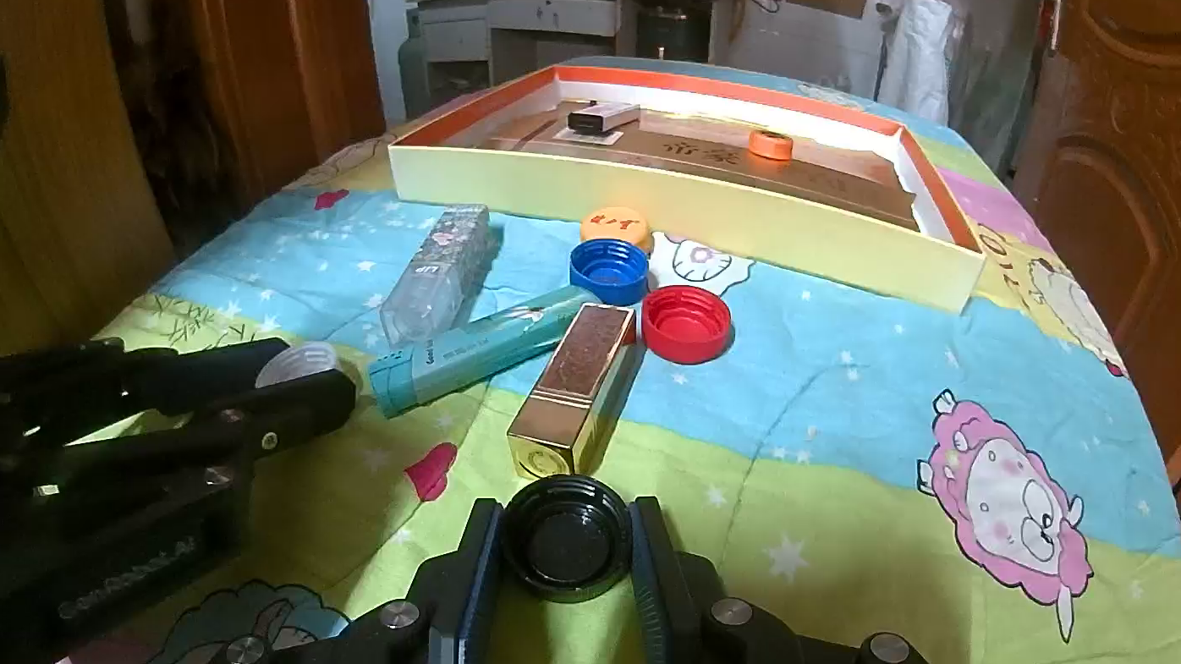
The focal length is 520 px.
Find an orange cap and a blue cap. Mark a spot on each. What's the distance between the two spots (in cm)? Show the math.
Orange cap: pixel (619, 221), depth: about 21.4 cm
Blue cap: pixel (605, 266), depth: about 20.5 cm
Offset in the image plane: about 2.3 cm
Depth offset = 21.4 - 20.5 = 0.9 cm
Straight-line distance = sqrt(offset in the image plane^2 + depth offset^2) = sqrt(2.3^2 + 0.9^2) = 2.5 cm
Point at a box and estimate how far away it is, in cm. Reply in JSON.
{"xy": [441, 164], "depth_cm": 24.3}
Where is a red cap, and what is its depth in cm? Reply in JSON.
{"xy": [685, 324], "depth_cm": 17.6}
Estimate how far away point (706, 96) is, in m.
0.37
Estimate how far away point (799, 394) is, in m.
0.16
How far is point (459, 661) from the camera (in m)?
0.07
